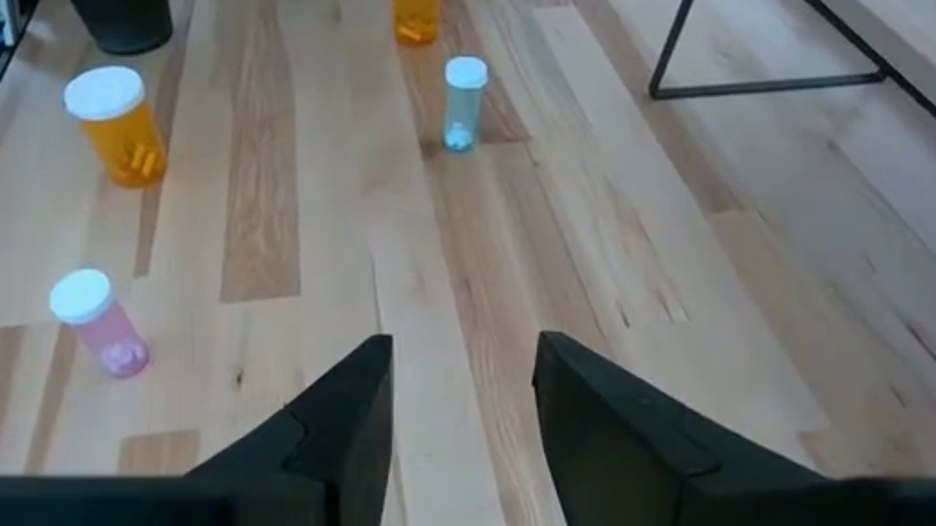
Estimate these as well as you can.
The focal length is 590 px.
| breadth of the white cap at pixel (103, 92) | 5 cm. |
